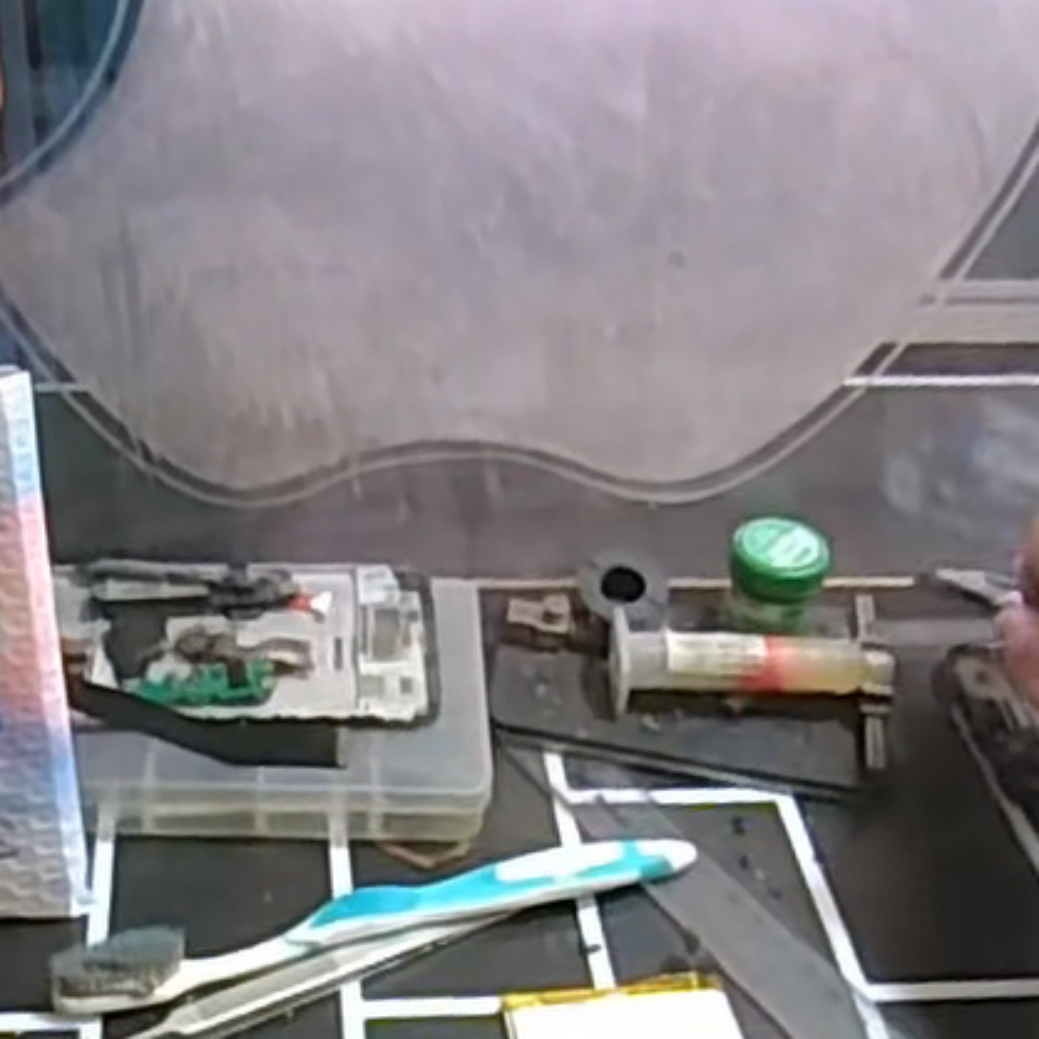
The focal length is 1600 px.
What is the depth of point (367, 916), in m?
0.445
